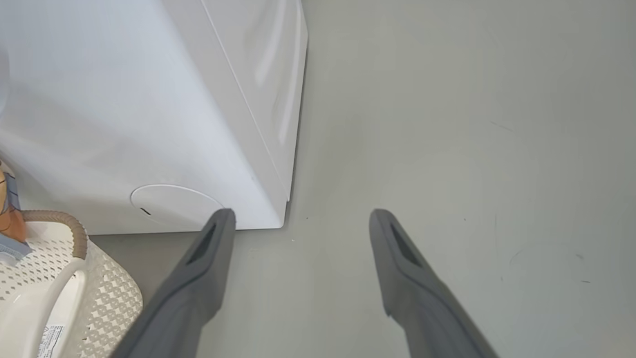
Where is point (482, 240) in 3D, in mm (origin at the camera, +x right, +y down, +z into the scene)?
(169, 64, 369)

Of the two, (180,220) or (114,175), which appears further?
(180,220)

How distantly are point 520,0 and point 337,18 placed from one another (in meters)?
0.305

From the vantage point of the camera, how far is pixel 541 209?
37.4 cm

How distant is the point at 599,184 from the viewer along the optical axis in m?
0.376

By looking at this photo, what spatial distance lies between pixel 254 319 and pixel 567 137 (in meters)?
0.413

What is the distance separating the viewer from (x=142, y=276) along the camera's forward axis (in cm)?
42.3

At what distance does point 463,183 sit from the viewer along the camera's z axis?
0.407 metres

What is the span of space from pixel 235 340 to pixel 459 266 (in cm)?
24.4

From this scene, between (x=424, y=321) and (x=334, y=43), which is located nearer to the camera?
(x=424, y=321)

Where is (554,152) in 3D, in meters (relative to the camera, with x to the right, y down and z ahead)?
(0.270, -0.031, 0.404)

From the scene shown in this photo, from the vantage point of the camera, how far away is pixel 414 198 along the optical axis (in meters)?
0.408

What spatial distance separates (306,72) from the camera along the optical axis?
56.9 cm

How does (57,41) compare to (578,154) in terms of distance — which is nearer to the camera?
(57,41)

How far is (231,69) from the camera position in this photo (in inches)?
10.57

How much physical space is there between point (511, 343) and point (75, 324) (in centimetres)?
38.2

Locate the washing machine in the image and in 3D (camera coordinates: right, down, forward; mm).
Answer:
[125,54], at (-123, -79, 204)

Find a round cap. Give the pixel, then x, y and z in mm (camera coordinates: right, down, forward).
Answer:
[174, 203], at (-158, 27, 365)

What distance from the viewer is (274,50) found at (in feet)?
1.271
